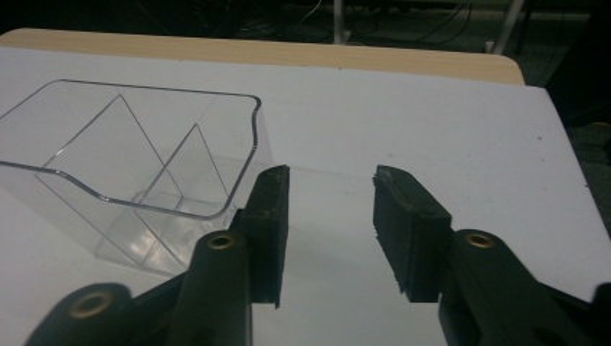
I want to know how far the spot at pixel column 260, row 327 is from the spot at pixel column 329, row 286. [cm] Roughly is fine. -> 5 cm
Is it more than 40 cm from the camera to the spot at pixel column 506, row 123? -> nope
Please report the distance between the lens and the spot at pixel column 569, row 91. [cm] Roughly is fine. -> 98 cm
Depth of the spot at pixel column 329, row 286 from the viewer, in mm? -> 191 mm
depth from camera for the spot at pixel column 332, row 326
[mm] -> 176 mm
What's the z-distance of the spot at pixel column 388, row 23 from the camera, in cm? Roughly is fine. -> 175 cm
